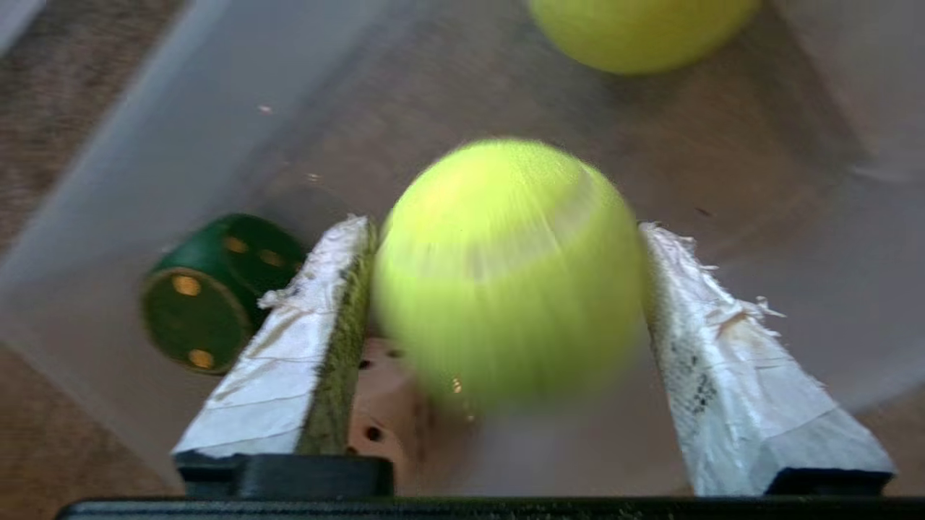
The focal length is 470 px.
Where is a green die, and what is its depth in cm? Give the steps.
Location: (206, 289)
Opposite edges: (166, 355), (259, 217)
Size in pixels = √((259 - 166)² + (355 - 217)²) = 166 px
Actual size ≈ 6.6 cm
Distance = focal length × actual size / size in pixels = 470 × 6.6 / 166 = 18.7 cm
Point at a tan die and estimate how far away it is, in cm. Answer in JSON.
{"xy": [383, 412], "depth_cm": 18.9}
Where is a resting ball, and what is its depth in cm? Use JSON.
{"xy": [639, 32], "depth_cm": 13.3}
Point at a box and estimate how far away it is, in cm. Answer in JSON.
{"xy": [108, 166], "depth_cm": 23.5}
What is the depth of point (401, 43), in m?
0.190
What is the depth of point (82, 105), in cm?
22.9
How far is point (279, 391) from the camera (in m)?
0.078
